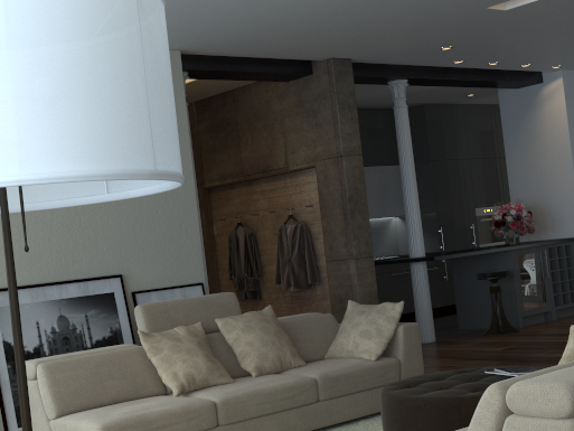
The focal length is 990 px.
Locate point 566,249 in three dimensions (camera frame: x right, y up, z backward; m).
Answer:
(3.42, -0.41, -12.15)

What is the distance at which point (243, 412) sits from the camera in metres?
5.88

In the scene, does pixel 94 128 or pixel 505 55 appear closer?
pixel 94 128

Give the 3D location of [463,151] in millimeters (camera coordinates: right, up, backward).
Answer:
(2558, 923, -14386)

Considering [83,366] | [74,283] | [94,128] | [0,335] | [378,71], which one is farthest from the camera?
[378,71]

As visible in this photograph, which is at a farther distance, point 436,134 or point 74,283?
point 436,134

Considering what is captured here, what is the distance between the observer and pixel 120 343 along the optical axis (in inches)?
306

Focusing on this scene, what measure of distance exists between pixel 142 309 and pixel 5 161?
4865 millimetres

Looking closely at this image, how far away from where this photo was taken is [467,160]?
14.4 m

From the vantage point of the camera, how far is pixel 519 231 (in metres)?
11.8

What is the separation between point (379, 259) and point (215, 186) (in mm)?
2941

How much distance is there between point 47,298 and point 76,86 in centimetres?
609

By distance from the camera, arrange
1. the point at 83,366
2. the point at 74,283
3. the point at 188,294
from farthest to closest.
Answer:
the point at 188,294 > the point at 74,283 > the point at 83,366

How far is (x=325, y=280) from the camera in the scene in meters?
10.1

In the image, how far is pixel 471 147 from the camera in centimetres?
1452

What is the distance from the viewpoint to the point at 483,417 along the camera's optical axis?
3294mm

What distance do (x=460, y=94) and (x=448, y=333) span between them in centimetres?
355

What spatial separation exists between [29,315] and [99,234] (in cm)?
88

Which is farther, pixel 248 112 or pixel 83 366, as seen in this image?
pixel 248 112

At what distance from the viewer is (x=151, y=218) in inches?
323

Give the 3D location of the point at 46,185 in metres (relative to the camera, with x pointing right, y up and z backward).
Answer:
(-0.55, 0.07, -2.26)

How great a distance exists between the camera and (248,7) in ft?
24.0

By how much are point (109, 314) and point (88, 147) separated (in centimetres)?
629
